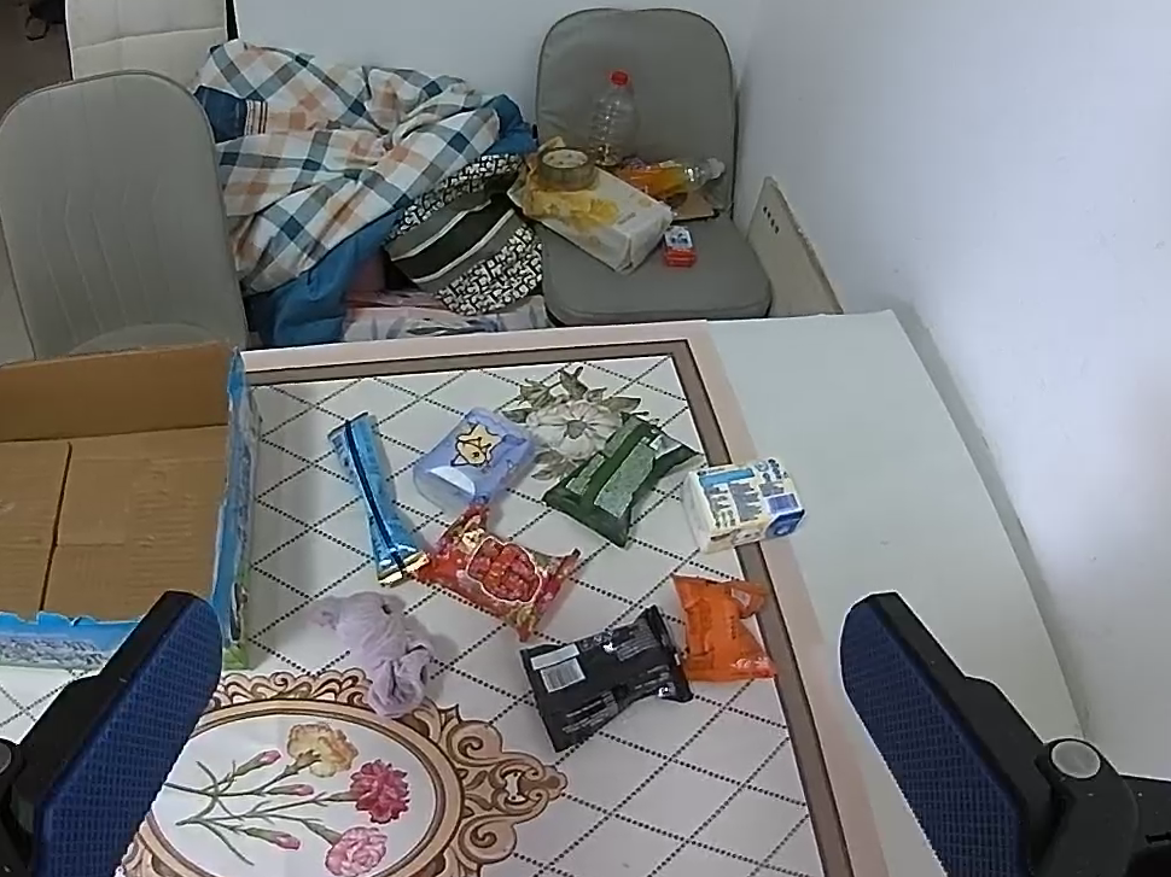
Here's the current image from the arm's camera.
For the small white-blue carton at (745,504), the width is 6.9 centimeters.
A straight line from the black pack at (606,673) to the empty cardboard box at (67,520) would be 50.9 centimeters long.
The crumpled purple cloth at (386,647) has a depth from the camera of 52.2 centimeters.
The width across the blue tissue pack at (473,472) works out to 10.6 centimeters.
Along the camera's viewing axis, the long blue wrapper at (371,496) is 61.9 centimeters out.
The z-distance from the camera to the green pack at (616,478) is 64.1 centimeters.
